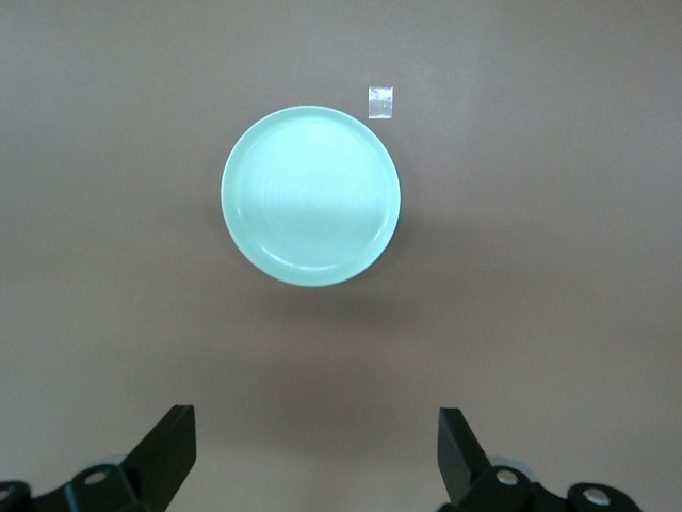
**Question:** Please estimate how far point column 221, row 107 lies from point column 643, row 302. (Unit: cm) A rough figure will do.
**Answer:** 50

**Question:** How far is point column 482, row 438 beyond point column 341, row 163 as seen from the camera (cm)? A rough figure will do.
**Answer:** 8

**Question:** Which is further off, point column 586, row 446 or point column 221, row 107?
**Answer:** point column 586, row 446

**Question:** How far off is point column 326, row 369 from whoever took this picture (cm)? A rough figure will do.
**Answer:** 49

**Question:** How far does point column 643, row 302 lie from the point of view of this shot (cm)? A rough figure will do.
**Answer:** 45

